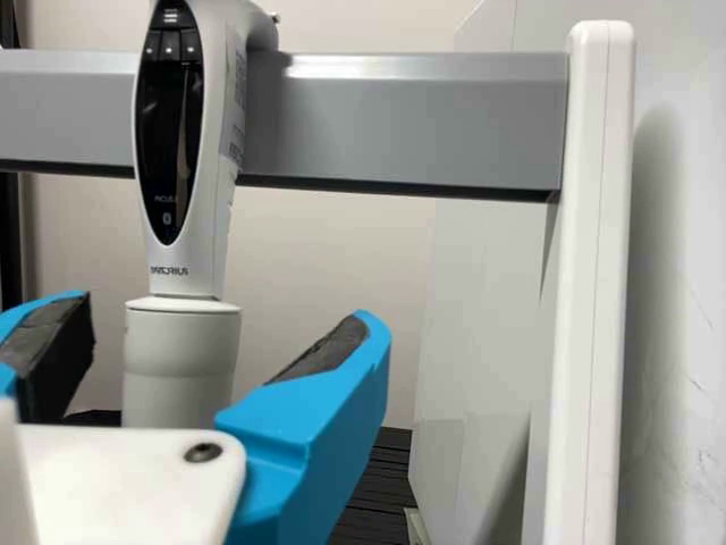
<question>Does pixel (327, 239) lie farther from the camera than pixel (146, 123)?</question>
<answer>Yes</answer>
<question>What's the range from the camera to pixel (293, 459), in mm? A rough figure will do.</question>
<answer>69</answer>
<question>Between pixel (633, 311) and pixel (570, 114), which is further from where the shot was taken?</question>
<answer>pixel (633, 311)</answer>
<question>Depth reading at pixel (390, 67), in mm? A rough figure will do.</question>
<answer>170</answer>
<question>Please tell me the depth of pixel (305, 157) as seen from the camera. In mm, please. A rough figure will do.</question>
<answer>175</answer>
